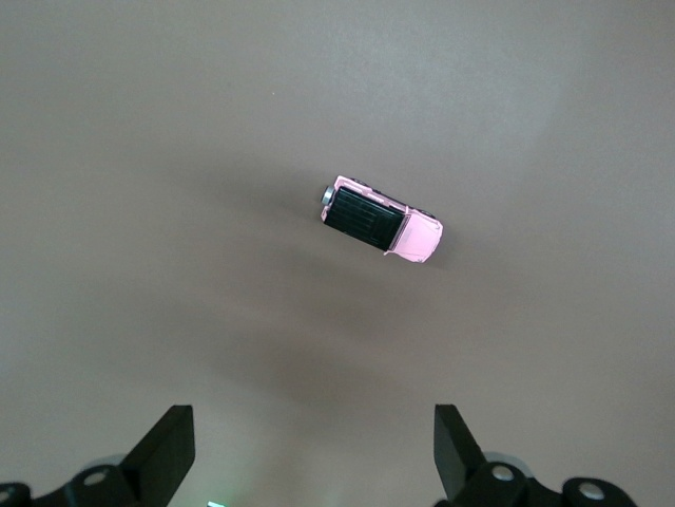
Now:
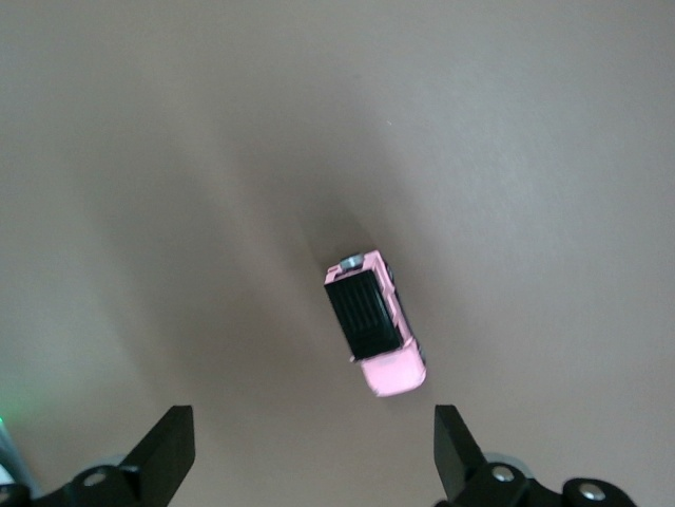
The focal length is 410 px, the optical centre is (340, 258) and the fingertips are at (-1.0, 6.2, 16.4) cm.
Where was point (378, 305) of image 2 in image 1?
[365, 203]
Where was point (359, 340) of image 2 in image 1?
[375, 236]
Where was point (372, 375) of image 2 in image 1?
[407, 251]
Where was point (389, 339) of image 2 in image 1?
[393, 218]
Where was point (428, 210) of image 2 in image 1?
[347, 122]
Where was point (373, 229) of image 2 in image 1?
[325, 166]
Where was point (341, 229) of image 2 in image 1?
[305, 186]
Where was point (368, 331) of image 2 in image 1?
[375, 224]
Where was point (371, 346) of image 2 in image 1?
[386, 233]
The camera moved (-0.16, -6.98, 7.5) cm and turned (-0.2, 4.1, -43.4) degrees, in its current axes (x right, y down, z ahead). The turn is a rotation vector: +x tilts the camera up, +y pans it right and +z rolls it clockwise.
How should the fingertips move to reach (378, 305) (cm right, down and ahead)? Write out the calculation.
Match in image 1: (365, 203)
Lens distortion: small
Corrected for the turn = (365, 203) rotated by (0.2, -4.1, 43.4) degrees = (370, 223)
Disparity in y = 223 - 305 = -82 px
Pixels from centre = 223 - 258 = -35 px
Depth = (focal length * move down - pixels from centre * move ahead) / disparity = (410 * (-6.98) - (-35) * 7.5) / (-82) = (-2861.8 - (-262.5)) / (-82) = -2599.3 / (-82) = 31.7 cm
Right of the camera = (x - centre x) * depth / focal length = (378 - 340) * 31.7 / 410 = 2.9 cm
Down from the camera = (y - centre y) * depth / focal length = (305 - 258) * 31.7 / 410 = 3.6 cm
From the fingertips = (right, down, depth) - fingertips = (2.9, 3.6, 31.7) - (-1.0, 6.2, 16.4) = (3.9, -2.6, 15.3) cm
Would closing now pinch that exact spot? no
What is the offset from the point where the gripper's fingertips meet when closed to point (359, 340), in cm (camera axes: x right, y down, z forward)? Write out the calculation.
Match in image 1: (375, 236)
Lens distortion: small
Corrected for the turn = (375, 236) rotated by (0.2, -4.1, 43.4) degrees = (354, 254)
Disparity in y = 254 - 340 = -86 px
Pixels from centre = 254 - 258 = -4 px
Depth = (focal length * move down - pixels from centre * move ahead) / disparity = (410 * (-6.98) - (-4) * 7.5) / (-86) = (-2861.8 - (-30)) / (-86) = -2831.8 / (-86) = 32.9 cm
Right of the camera = (x - centre x) * depth / focal length = (359 - 340) * 32.9 / 410 = 1.5 cm
Down from the camera = (y - centre y) * depth / focal length = (340 - 258) * 32.9 / 410 = 6.6 cm
From the fingertips = (right, down, depth) - fingertips = (1.5, 6.6, 32.9) - (-1.0, 6.2, 16.4) = (2.5, 0.4, 16.5) cm
Would closing now pinch that exact spot? no
